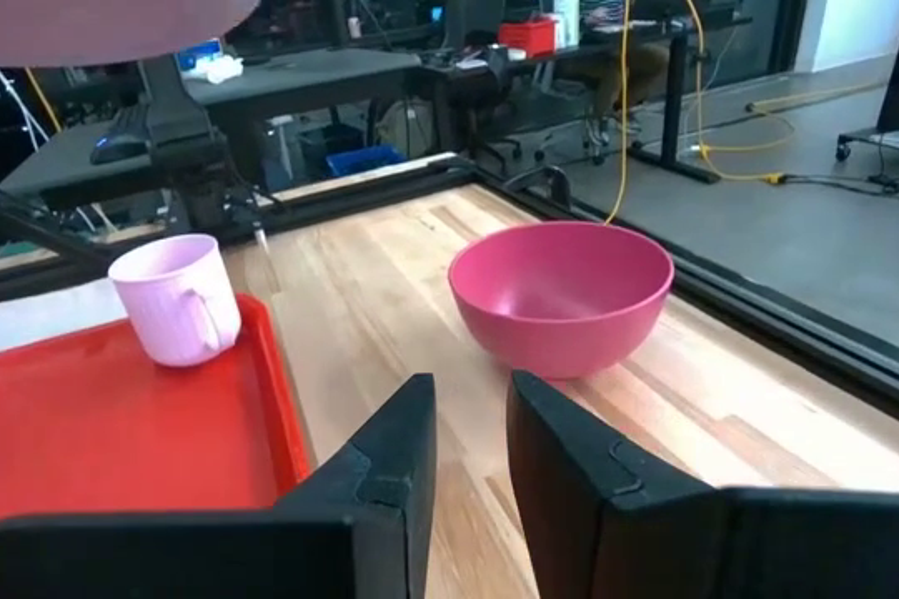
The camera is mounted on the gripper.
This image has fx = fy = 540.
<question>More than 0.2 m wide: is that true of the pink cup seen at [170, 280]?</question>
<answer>no</answer>
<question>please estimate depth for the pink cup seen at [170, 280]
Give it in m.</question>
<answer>0.403</answer>
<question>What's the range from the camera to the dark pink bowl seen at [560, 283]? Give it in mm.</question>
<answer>432</answer>
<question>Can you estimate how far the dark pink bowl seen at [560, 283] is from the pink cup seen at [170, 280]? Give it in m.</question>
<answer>0.301</answer>
